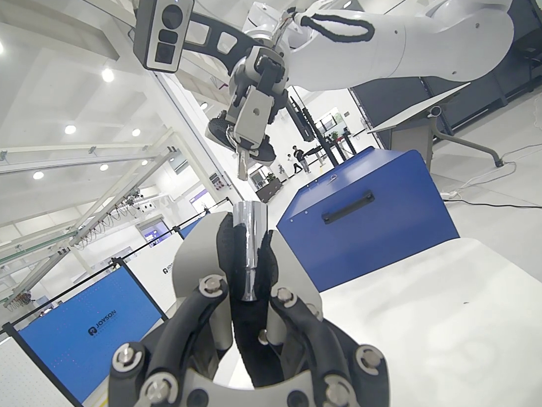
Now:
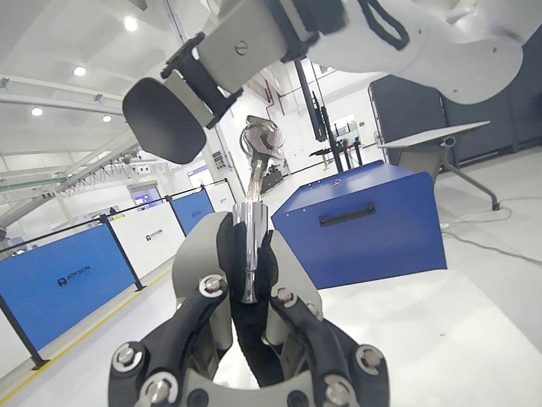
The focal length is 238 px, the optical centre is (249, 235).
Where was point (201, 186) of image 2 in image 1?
[205, 210]
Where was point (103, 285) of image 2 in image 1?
[132, 326]
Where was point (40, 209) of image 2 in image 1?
[59, 266]
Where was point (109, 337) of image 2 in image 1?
hidden
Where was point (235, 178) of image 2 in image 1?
[235, 194]
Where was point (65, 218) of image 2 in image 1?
[84, 269]
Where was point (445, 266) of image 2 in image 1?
[457, 235]
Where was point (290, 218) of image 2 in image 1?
[294, 222]
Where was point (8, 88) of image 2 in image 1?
[7, 159]
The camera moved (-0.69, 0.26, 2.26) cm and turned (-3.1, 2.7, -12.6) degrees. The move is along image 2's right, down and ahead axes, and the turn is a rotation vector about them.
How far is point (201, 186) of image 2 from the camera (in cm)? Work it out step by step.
Match in image 1: (205, 210)
Lens distortion: small
With the camera's turn undone = (205, 210) rotated by (3.1, -2.7, 12.6) degrees = (201, 186)
Parallax in x = 201 - 201 = 0 px, too small to triangulate
Depth by eye ≈ 559.6 cm
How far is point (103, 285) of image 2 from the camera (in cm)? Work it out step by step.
Match in image 1: (132, 326)
Lens distortion: small
With the camera's turn undone = (132, 326) rotated by (3.1, -2.7, 12.6) degrees = (104, 285)
Parallax in x = 104 - 103 = 1 px, too small to triangulate
Depth by eye ≈ 300.2 cm
